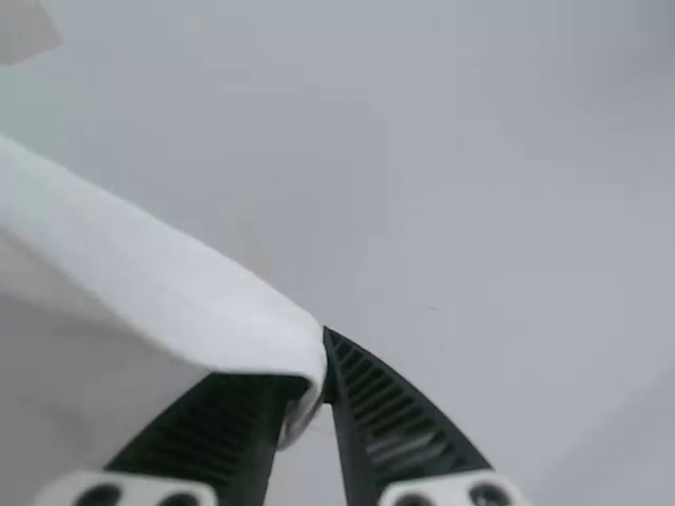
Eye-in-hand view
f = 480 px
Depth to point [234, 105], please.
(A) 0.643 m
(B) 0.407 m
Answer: B
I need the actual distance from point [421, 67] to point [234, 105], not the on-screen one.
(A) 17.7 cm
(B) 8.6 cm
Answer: A
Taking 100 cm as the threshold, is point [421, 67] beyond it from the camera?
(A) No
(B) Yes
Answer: A
